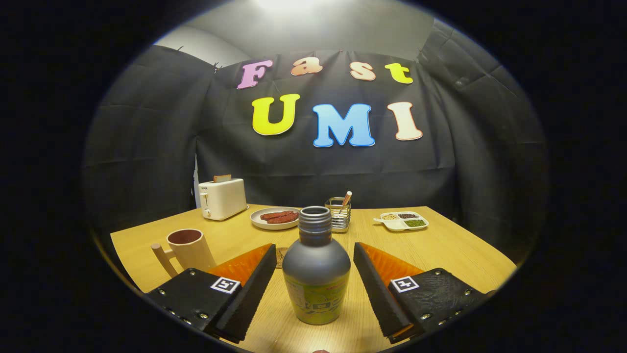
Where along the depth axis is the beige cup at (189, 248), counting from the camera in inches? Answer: around 6.8 inches
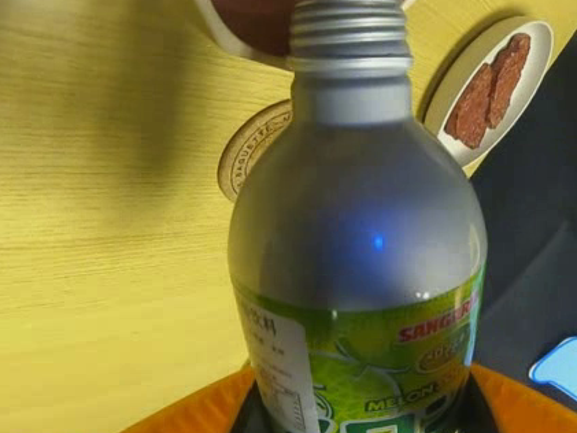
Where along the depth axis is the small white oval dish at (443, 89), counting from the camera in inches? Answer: around 15.0 inches
